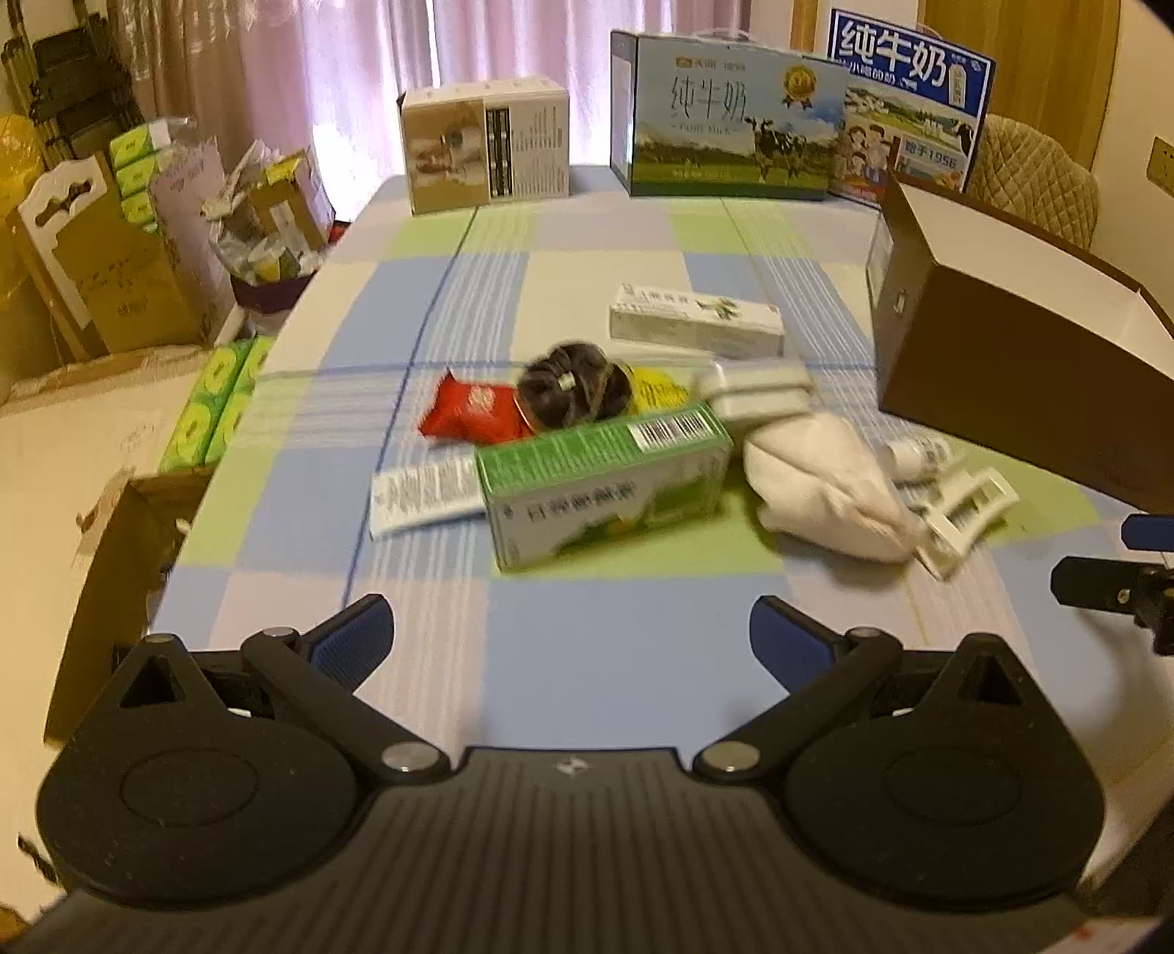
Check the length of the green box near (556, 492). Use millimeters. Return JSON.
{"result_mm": 115}

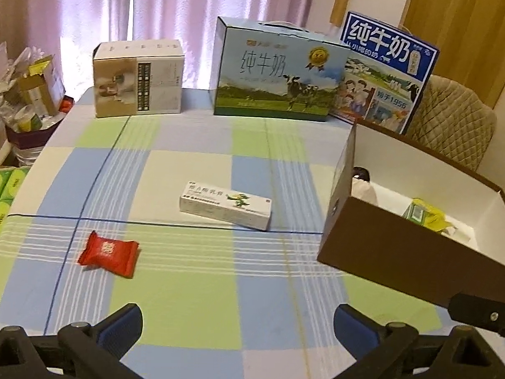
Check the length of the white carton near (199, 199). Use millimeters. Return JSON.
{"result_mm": 125}

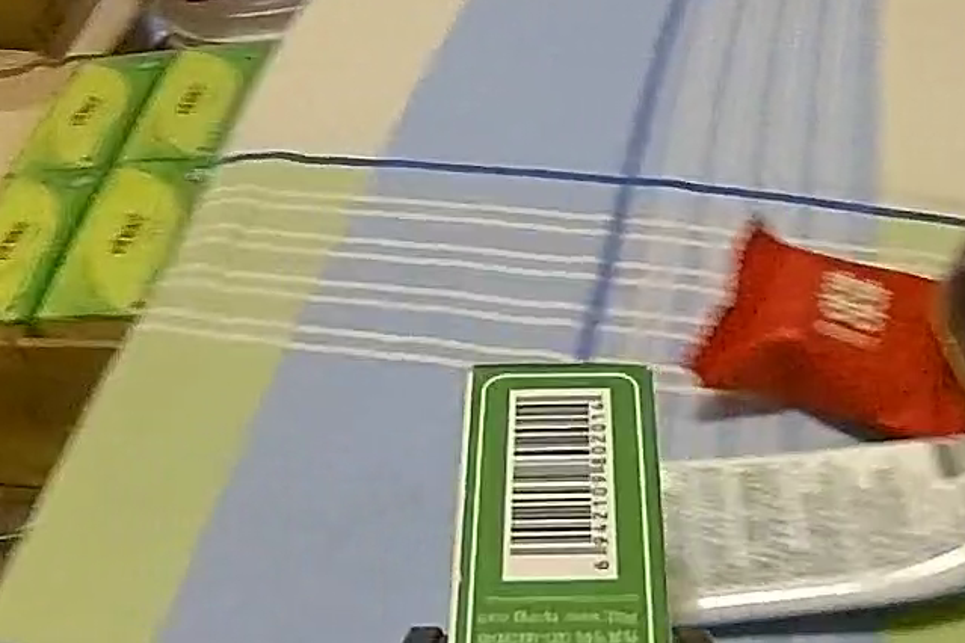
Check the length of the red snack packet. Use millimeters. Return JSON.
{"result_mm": 55}

